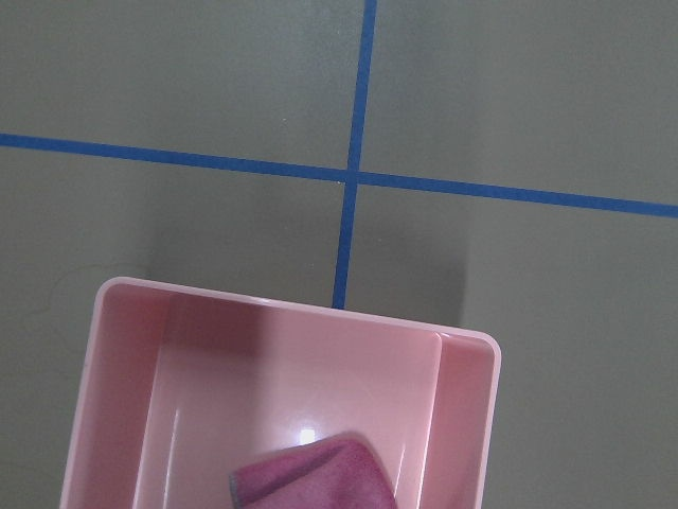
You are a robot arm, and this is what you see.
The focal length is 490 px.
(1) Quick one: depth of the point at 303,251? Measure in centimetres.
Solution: ~39.7 centimetres.
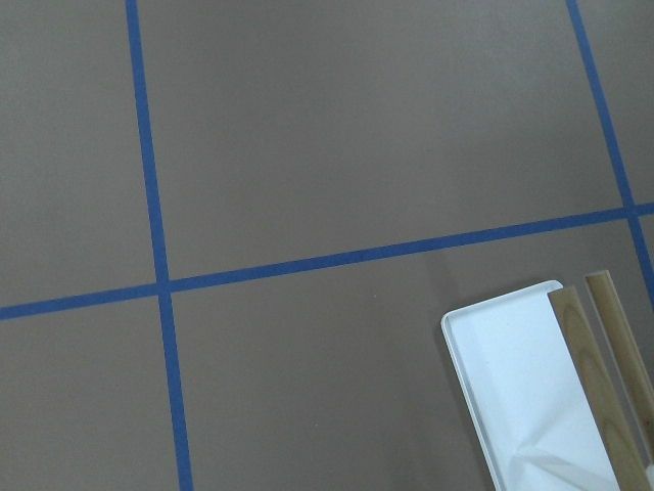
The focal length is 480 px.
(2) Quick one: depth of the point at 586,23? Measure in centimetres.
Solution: ~43.7 centimetres.
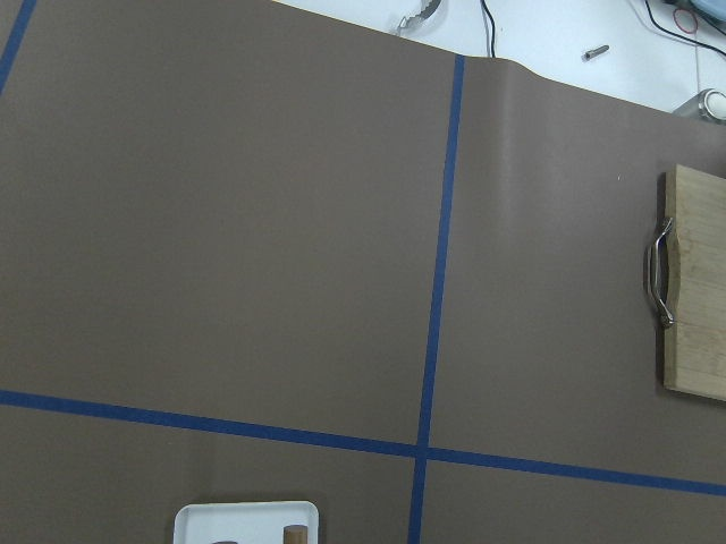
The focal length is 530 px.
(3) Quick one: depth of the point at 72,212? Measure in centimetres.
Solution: ~42.6 centimetres.
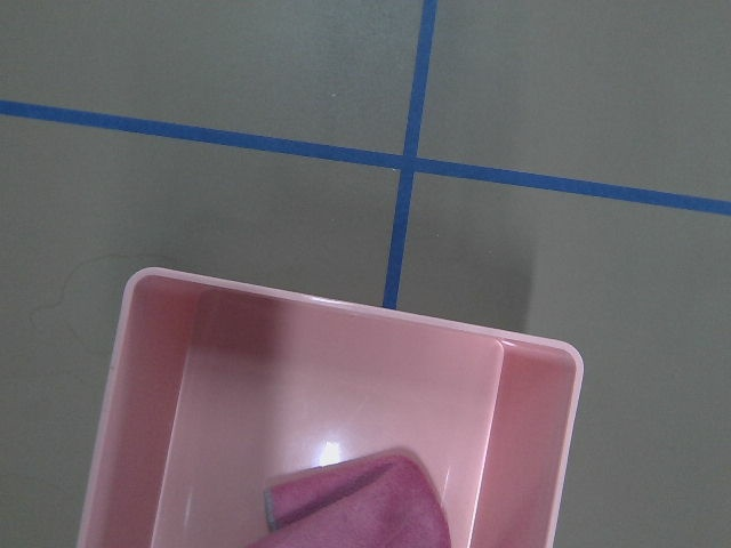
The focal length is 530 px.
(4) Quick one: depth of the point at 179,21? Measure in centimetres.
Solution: ~37.6 centimetres.
